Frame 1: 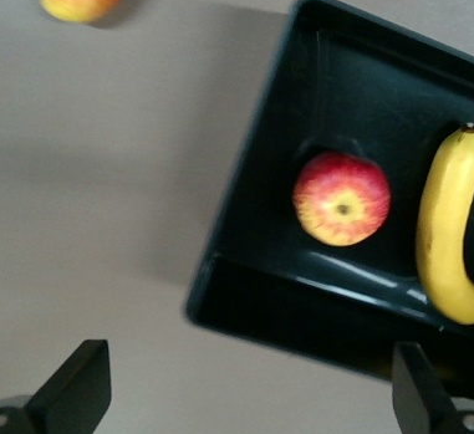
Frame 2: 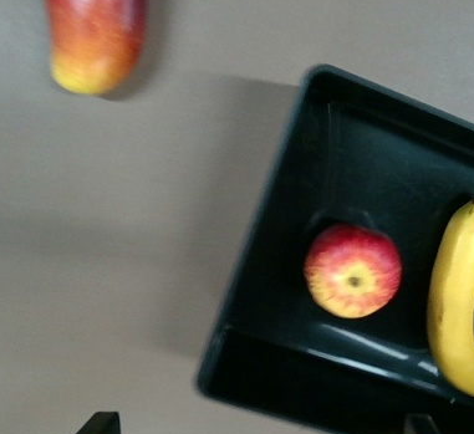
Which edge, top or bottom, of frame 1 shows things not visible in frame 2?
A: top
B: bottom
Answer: B: bottom
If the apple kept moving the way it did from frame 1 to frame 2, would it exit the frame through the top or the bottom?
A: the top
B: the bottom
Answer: B: the bottom
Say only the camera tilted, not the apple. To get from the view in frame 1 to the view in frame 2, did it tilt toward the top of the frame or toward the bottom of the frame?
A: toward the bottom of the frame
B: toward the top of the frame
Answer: B: toward the top of the frame
